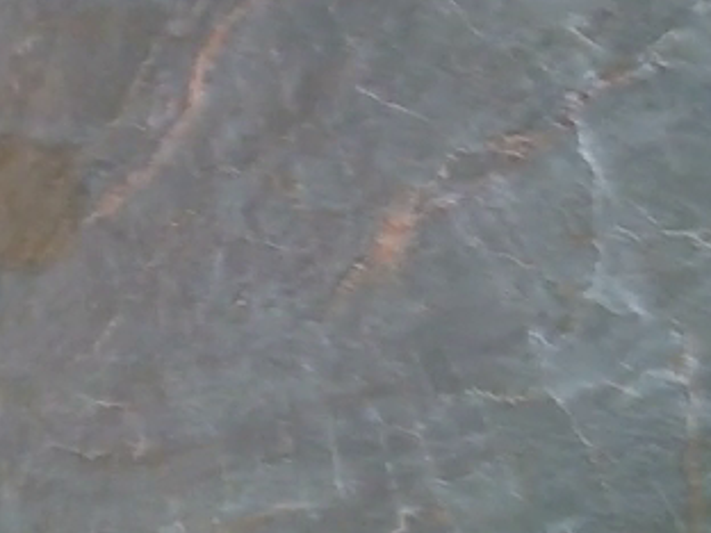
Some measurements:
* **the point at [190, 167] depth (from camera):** 31.7 cm.
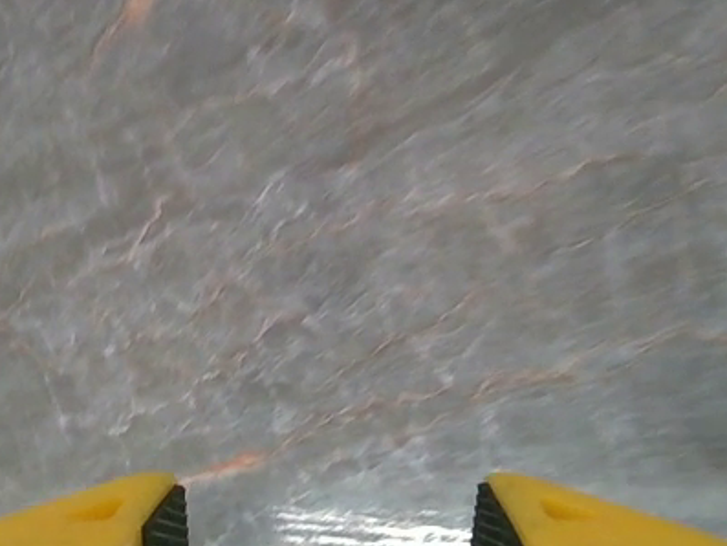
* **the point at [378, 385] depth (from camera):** 23.3 cm.
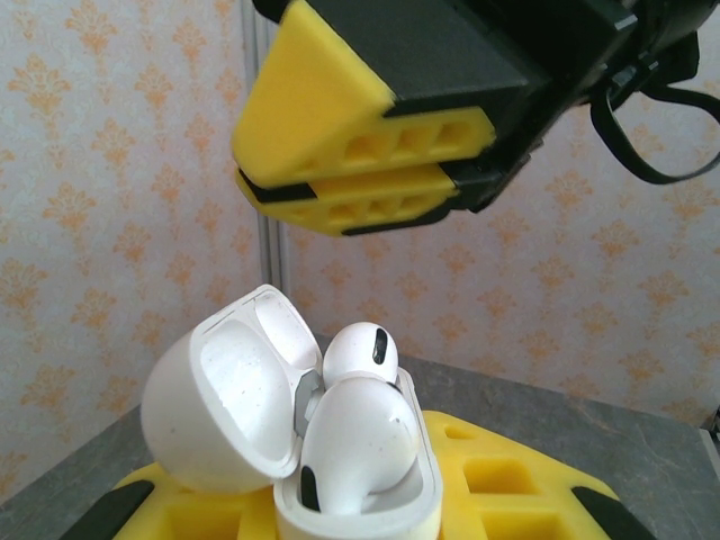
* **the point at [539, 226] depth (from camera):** 63.6 cm.
